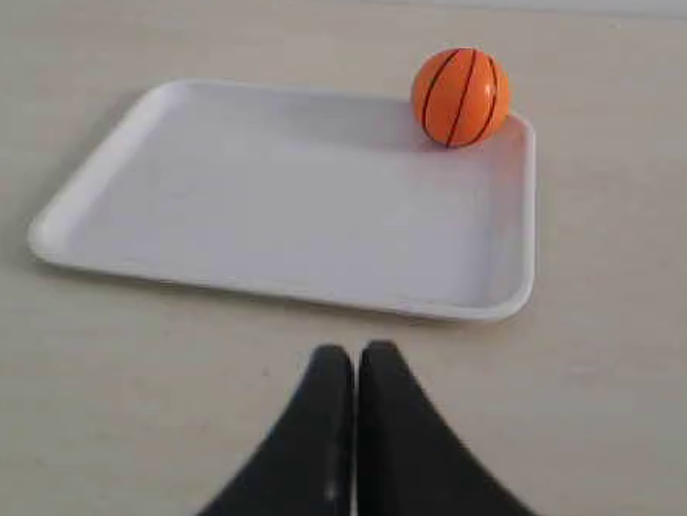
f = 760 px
Q1. Say which is more distant from the camera: the spot at x=566, y=80 or the white tray at x=283, y=204.
A1. It would be the spot at x=566, y=80.

Q2. Say which is more distant from the camera: the spot at x=675, y=350 or the spot at x=269, y=515.
A2. It would be the spot at x=675, y=350.

Q3. Say which is more distant from the camera: the spot at x=366, y=499 or the orange ball at x=460, y=97.
A3. It would be the orange ball at x=460, y=97.

